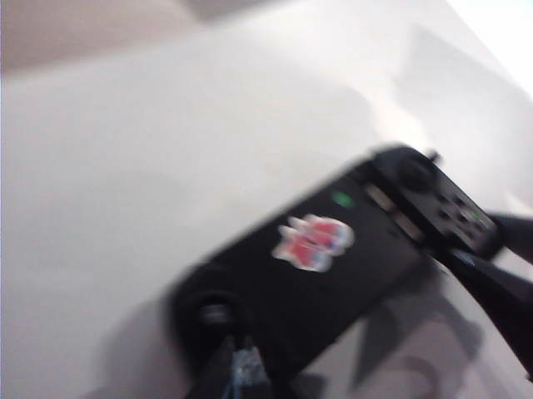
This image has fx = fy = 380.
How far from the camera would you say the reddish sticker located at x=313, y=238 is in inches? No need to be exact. About 9 inches.
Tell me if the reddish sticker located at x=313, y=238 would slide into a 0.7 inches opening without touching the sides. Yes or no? No.
